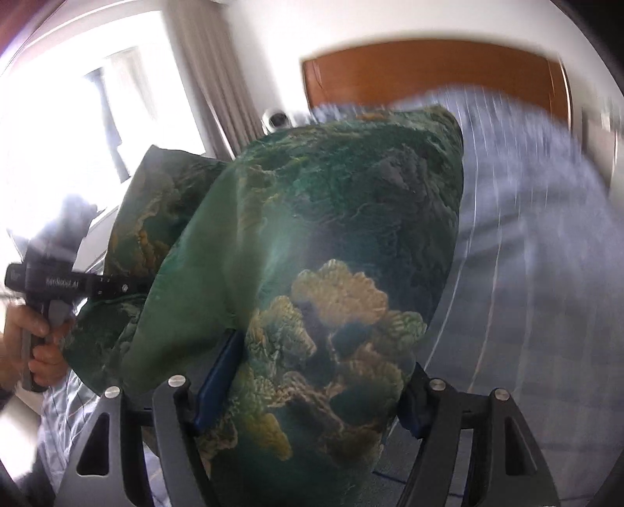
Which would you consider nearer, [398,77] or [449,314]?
[449,314]

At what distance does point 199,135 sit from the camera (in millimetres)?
1778

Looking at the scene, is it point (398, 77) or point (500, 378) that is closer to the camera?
point (500, 378)

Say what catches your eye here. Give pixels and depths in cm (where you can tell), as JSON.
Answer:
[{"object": "pale blue checked sheet", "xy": [526, 293]}, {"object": "curtain", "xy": [203, 78], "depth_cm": 142.1}, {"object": "brown wooden headboard", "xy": [429, 74]}]

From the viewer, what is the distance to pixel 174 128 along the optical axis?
178.2cm

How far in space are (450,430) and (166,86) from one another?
261.0 cm

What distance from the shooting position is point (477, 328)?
0.614 feet

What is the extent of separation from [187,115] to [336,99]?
134.8 centimetres

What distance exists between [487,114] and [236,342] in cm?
120.1

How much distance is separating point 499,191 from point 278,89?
204.6 cm

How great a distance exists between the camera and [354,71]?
1153mm

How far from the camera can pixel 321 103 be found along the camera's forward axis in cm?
144.8

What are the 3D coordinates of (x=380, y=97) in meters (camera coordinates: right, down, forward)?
(0.446, -1.068, 1.161)

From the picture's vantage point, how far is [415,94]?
1.018 metres

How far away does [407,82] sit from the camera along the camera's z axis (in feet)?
3.299

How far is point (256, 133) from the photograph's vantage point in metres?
2.056

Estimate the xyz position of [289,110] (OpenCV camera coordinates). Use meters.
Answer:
(-0.174, -1.404, 1.792)

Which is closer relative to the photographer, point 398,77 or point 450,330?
point 450,330
